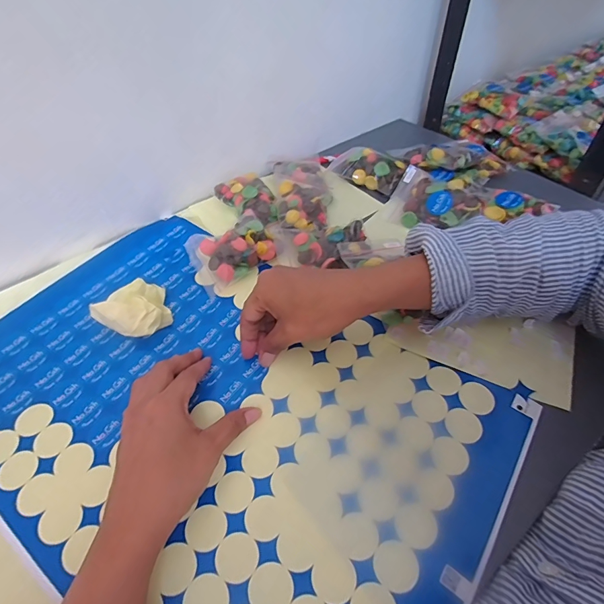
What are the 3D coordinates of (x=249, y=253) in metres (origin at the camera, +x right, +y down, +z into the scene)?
(-0.059, -0.055, 0.437)

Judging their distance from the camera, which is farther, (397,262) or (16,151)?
(16,151)

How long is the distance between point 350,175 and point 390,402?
13.50 inches

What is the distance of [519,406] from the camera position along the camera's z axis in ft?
1.088

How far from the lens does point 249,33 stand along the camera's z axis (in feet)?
1.914

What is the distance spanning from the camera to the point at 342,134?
0.670 m

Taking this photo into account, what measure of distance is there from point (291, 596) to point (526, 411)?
0.235 metres

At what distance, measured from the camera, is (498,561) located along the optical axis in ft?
0.857

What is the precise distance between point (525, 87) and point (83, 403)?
875 mm

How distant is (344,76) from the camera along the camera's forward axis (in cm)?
62.7

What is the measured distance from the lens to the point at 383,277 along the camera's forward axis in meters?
0.303

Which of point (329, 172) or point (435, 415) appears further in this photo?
point (329, 172)

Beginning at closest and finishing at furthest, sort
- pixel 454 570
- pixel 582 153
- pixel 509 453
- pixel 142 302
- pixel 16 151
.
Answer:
1. pixel 454 570
2. pixel 509 453
3. pixel 142 302
4. pixel 16 151
5. pixel 582 153

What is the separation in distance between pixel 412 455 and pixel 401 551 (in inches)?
2.67

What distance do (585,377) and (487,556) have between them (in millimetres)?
186

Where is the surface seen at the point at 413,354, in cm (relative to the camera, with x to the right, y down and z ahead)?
(10.7, 5.0, 36.7)

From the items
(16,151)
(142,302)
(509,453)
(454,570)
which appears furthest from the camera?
(16,151)

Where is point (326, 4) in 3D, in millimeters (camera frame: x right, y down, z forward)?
(36, -441, 570)

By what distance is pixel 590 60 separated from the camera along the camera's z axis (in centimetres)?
80.0

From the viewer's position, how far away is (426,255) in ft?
1.026

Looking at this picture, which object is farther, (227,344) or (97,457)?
(227,344)

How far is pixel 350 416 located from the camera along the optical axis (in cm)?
33.1

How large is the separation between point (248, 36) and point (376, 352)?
52.3 centimetres
